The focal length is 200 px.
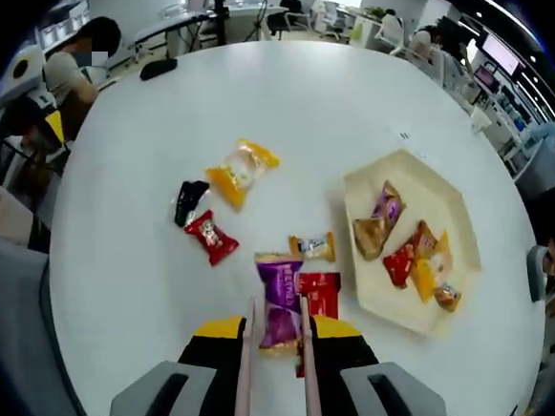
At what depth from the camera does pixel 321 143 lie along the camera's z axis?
0.243 m

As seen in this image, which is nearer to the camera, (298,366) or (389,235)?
(298,366)

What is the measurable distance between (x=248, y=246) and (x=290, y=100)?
236 millimetres

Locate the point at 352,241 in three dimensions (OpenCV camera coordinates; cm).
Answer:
(5.9, 2.6, 15.0)

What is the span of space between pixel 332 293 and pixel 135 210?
0.219m

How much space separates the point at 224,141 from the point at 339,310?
0.736ft

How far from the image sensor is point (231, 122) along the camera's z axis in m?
0.253

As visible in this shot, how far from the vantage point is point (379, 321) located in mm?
150

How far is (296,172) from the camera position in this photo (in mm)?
219

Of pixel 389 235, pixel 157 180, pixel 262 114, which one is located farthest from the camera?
pixel 262 114

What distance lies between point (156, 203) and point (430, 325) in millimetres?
318

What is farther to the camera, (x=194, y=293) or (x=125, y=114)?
(x=125, y=114)

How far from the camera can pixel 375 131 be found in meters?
0.271

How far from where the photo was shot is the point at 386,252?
176mm

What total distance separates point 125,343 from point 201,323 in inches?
3.62

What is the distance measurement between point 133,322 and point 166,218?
0.368 feet

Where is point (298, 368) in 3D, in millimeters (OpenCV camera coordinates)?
(18, 134, 129)

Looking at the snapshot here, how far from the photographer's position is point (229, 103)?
275 mm

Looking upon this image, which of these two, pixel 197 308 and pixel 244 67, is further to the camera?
pixel 244 67

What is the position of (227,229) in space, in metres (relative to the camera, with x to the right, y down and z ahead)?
(-0.046, 0.020, 0.183)

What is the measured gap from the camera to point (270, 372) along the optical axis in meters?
0.126

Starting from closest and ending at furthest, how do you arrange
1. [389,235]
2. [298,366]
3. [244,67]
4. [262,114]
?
[298,366] → [389,235] → [262,114] → [244,67]

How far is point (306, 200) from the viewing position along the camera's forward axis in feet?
0.665
